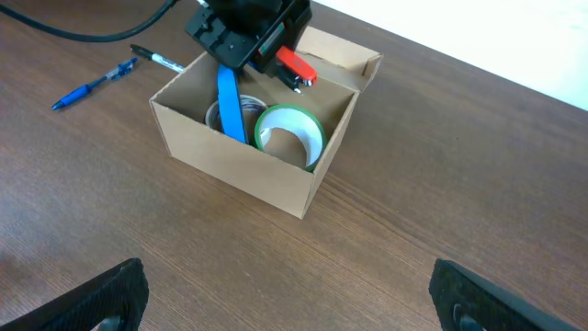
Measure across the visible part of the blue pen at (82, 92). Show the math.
Real size ≈ 13.6 cm
Opposite edges: (53, 109), (135, 62)
Apparent size = √((135 − 53)² + (109 − 62)²) = 95 px
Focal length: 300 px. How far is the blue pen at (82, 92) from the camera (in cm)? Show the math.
Distance = focal length × real size / apparent size = 300 × 13.6 / 95 = 42.9 cm
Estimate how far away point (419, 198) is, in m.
0.396
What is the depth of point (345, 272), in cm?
33.2
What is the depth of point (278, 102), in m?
0.422
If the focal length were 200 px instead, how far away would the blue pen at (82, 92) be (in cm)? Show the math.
Distance = focal length × real size / apparent size = 200 × 13.6 / 95 = 28.6 cm
